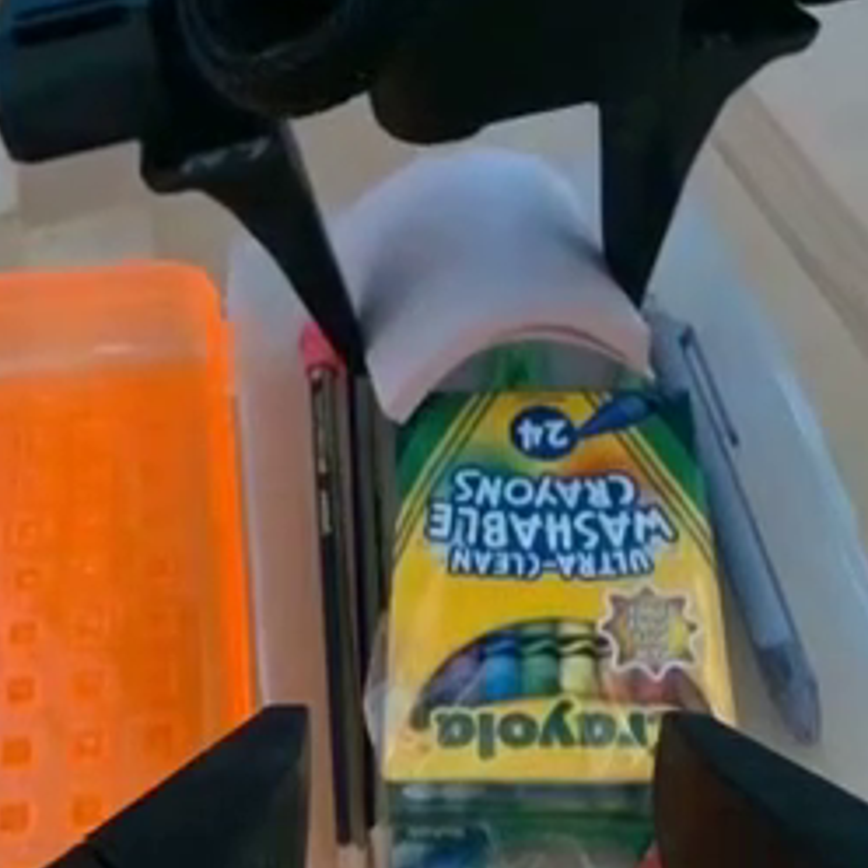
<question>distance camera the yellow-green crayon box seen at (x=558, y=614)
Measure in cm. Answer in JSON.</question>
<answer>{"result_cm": 23.9}</answer>
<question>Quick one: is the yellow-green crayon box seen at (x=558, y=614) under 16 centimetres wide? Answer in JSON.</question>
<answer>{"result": true}</answer>
